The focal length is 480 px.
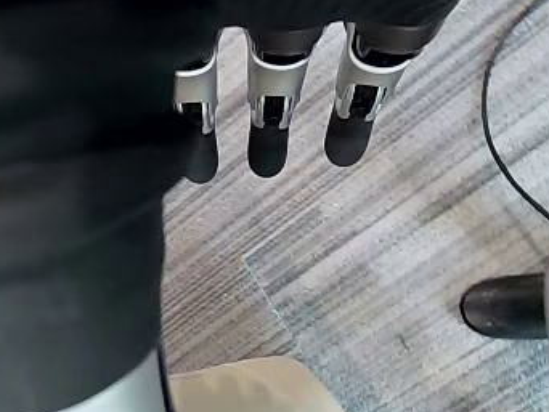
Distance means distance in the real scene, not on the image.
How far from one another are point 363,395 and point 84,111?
1.903 feet

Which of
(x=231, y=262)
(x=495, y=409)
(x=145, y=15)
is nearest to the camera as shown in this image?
(x=145, y=15)

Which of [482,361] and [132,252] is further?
[482,361]

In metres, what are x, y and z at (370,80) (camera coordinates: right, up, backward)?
(0.027, 0.036, -0.145)

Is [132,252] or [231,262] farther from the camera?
[231,262]

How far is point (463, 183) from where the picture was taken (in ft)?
1.915

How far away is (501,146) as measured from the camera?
58.1 centimetres

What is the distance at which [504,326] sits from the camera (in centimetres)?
50.2

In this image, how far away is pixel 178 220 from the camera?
2.194 ft

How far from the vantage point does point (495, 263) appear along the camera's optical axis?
1.843ft

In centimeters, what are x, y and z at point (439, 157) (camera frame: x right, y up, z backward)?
(19.2, 5.7, -59.5)

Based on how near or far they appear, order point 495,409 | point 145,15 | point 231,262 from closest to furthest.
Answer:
point 145,15 → point 495,409 → point 231,262

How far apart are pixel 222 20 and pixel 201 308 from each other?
0.587m

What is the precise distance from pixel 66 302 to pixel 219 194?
0.603m

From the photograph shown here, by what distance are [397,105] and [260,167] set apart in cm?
46.2

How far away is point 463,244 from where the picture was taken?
1.879ft

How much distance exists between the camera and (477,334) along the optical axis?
554 millimetres

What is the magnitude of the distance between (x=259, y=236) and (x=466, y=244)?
0.793ft

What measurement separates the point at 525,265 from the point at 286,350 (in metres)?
0.282

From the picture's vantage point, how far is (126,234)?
62mm

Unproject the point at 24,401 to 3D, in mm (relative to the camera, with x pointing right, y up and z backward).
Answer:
(-33, -26, -61)

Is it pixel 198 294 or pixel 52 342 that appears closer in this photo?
pixel 52 342

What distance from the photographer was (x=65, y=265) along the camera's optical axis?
0.057 metres
